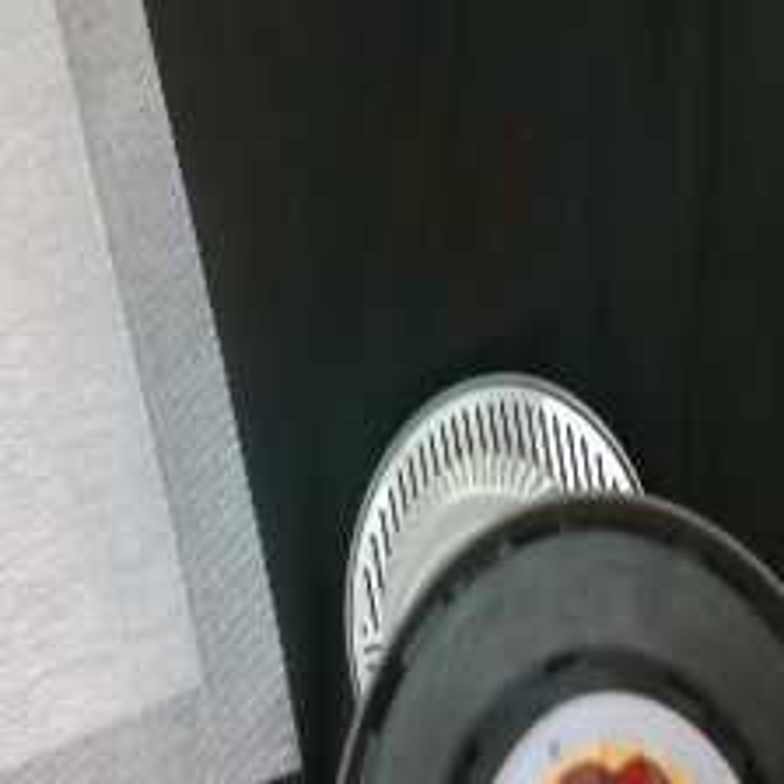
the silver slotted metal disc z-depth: 40.0 cm.
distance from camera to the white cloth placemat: 43.4 cm.
